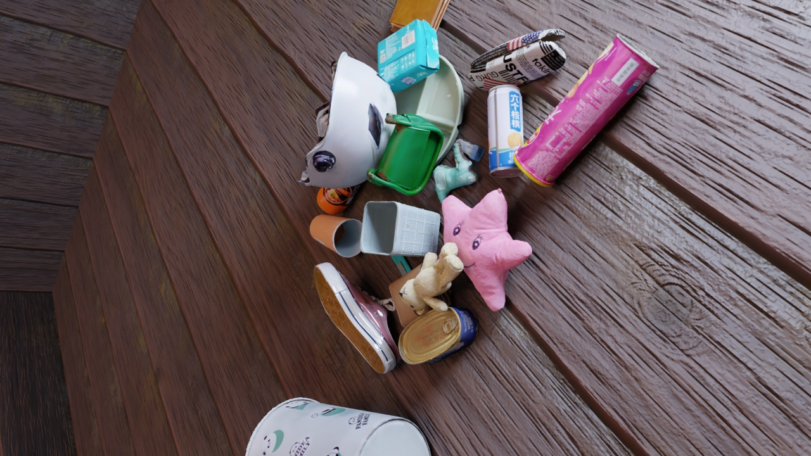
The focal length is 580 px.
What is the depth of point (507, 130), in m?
0.87
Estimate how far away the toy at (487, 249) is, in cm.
89.9
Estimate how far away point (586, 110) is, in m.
0.76
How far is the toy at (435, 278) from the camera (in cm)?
91.3
